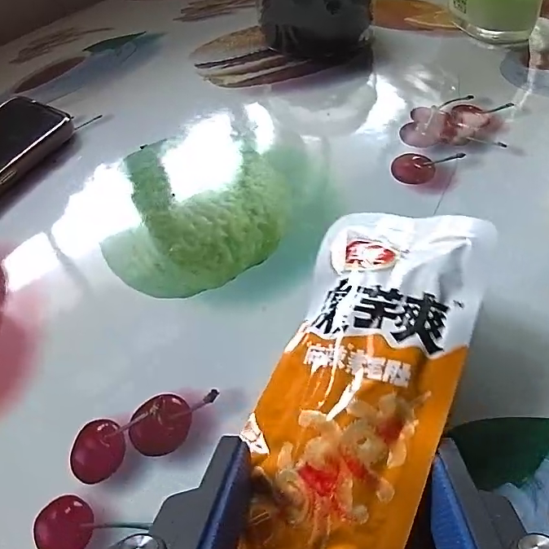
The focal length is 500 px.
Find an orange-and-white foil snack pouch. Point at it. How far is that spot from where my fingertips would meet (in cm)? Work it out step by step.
Where the fingertips would meet: at (331, 456), depth: about 13.1 cm
Orange-and-white foil snack pouch: at (342, 431), depth: about 10.6 cm
Ahead = object depth - fingertip depth = 10.6 - 13.1 = -2.5 cm
Right of the fingertips: about 0.2 cm
Down from the fingertips: about -1.2 cm
Straight-line distance = sqrt(ahead^2 + right^2 + down^2) = sqrt((-2.5)^2 + 0.2^2 + (-1.2)^2) = 2.8 cm
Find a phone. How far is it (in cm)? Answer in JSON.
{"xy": [20, 133], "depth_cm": 20.2}
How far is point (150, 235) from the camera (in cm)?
17.2
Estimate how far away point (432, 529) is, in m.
0.106
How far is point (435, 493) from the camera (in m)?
0.102
